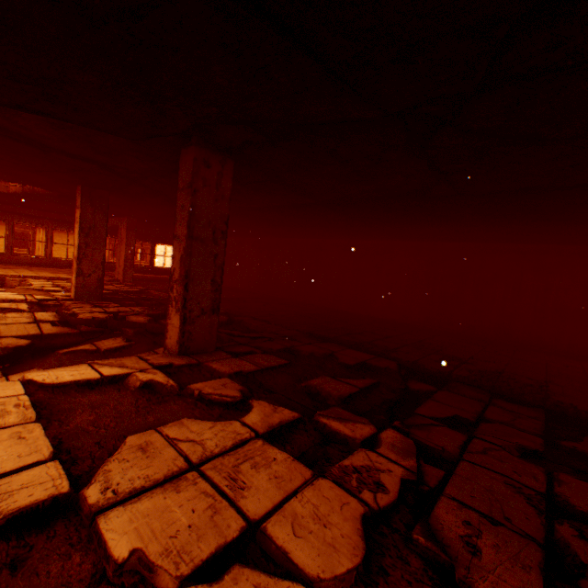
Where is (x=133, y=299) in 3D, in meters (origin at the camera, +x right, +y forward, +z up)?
(-4.47, 8.20, -0.14)

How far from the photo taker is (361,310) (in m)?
10.7

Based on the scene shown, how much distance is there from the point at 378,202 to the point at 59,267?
53.1 ft

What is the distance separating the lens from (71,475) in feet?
5.79

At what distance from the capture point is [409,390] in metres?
3.89

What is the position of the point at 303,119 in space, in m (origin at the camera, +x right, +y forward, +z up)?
(0.08, 2.55, 1.51)

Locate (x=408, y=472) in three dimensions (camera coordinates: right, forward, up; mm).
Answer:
(794, 2041, -1241)

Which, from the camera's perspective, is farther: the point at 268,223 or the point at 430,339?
the point at 268,223

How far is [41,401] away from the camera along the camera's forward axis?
2533mm

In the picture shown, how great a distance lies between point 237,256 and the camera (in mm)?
15375

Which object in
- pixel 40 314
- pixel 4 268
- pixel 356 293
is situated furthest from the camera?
pixel 4 268

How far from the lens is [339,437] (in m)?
2.47

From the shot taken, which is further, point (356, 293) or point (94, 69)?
point (356, 293)

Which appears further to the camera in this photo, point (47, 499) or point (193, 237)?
point (193, 237)

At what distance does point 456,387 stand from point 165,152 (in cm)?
528

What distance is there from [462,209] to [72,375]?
5.99 metres

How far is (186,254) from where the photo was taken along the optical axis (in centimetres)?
378

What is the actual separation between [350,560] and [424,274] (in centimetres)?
901

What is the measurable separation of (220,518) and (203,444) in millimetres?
627

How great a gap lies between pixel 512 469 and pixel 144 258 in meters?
38.7

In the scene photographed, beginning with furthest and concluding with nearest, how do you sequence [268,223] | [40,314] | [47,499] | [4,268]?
[4,268] > [268,223] > [40,314] > [47,499]

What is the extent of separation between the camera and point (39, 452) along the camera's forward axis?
1773 millimetres

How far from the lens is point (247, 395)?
3.04 meters
